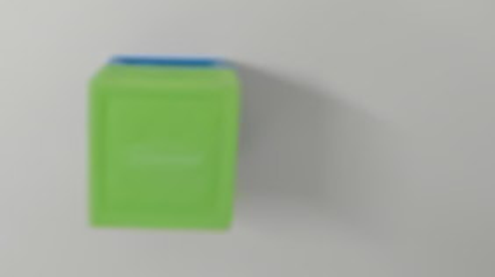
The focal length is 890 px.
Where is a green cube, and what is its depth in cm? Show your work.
Location: (162, 113)
Opposite edges: (90, 141), (236, 145)
Size in pixels = sqrt((236 - 90)**2 + (145 - 141)**2) = 146 px
Actual size ~ 5.3 cm
Depth = focal length * actual size / size in pixels = 890 * 5.3 / 146 = 32.3 cm
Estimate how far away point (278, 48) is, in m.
0.415
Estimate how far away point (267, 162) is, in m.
0.430
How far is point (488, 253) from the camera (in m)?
0.443
